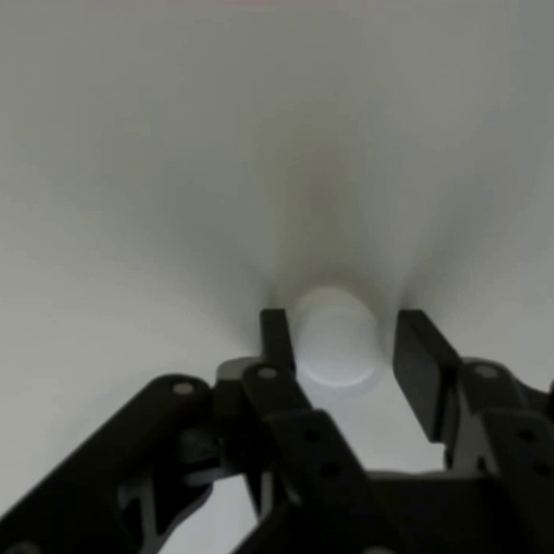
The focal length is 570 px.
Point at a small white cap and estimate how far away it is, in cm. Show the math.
Location: (338, 349)
Edge pixels: (317, 286), (352, 393)
Span in pixels = sqrt((352 - 317)^2 + (393 - 286)^2) = 113 px
Real span: about 3.4 cm
Depth = focal length * real span / span in pixels = 570 * 3.4 / 113 = 17.2 cm
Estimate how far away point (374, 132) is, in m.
0.156
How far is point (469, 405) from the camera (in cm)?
11.5
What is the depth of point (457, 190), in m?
0.158
